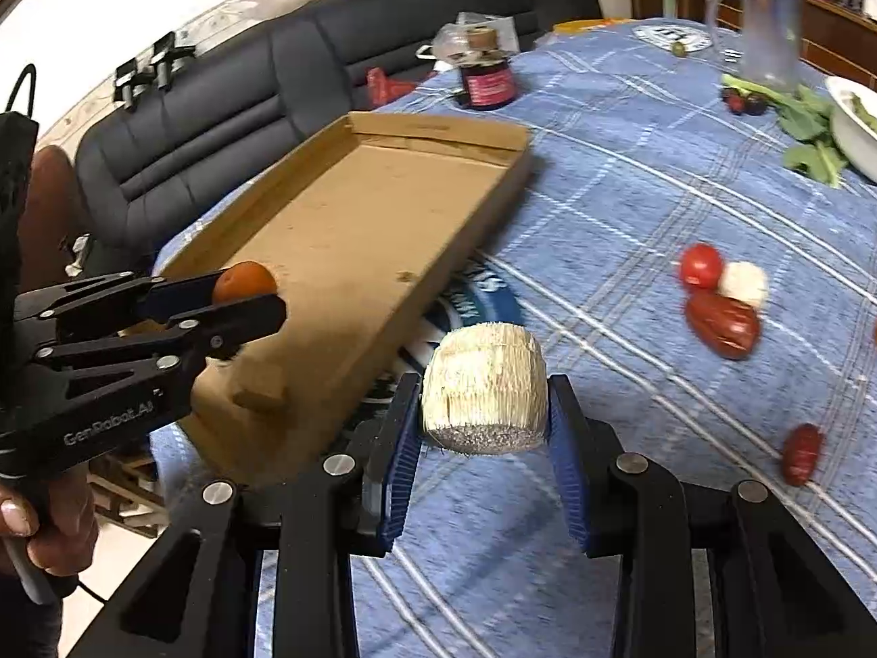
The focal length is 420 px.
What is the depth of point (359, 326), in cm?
24.2
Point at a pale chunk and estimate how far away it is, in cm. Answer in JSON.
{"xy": [485, 388], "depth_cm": 10.1}
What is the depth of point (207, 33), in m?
0.956
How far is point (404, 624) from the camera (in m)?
0.131
